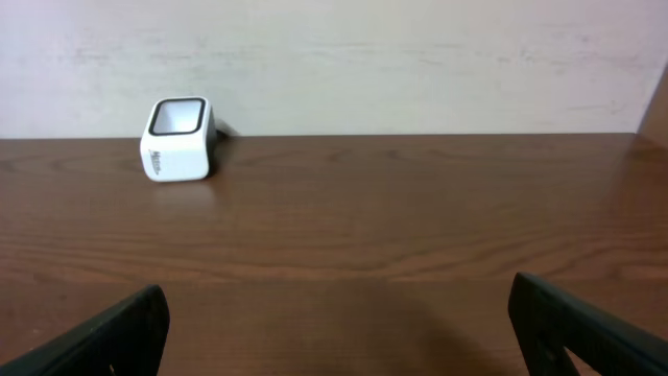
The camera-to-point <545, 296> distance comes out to 8.1 centimetres.
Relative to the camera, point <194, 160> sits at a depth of 46.6 centimetres.
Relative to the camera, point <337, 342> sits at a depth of 26.7 centimetres.
